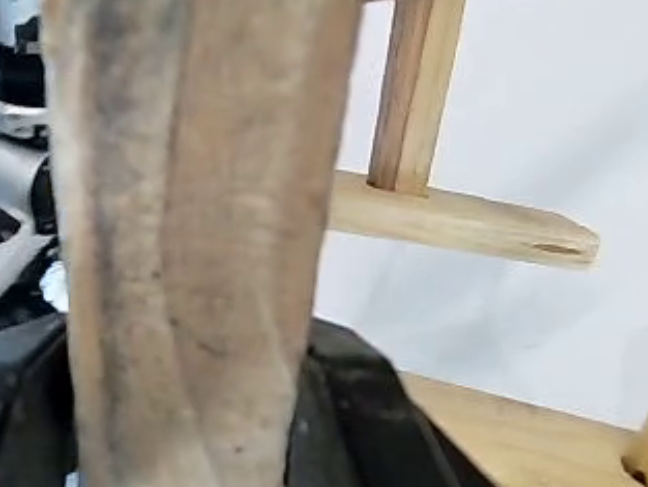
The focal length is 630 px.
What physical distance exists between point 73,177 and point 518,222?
0.606 feet

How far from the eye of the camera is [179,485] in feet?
0.26

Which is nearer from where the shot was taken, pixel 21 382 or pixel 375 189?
pixel 21 382

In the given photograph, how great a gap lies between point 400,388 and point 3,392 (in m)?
0.05

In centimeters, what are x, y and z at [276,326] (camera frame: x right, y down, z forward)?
(-0.6, 1.0, 7.3)

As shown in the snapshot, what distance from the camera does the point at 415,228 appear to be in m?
0.22

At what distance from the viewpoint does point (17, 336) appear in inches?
3.15

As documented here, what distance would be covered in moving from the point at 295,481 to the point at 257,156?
44mm

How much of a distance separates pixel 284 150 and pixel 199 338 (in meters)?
0.02

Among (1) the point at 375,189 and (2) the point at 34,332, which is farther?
(1) the point at 375,189

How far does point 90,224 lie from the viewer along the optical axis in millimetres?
66

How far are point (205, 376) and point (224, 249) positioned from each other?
16 mm

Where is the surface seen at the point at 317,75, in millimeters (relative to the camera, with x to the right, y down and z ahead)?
(-1, -17, 66)

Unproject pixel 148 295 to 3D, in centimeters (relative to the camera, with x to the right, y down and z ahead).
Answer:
(-2.0, 0.6, 6.9)

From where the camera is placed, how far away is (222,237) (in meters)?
0.07

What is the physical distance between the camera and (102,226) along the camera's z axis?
0.07 m

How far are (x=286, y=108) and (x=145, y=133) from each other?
1.5cm

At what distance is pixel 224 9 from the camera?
0.06m

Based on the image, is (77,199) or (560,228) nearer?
(77,199)

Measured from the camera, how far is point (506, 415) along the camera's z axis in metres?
0.13

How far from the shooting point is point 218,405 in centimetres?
7.5
